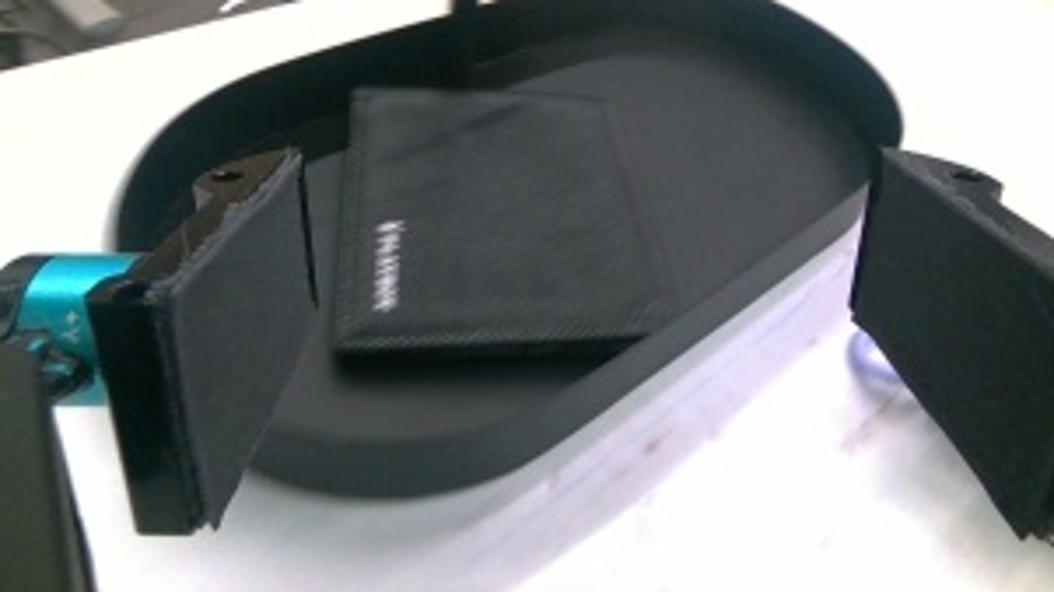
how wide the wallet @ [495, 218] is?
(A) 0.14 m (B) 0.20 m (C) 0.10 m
C
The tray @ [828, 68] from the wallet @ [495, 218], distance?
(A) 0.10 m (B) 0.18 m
B
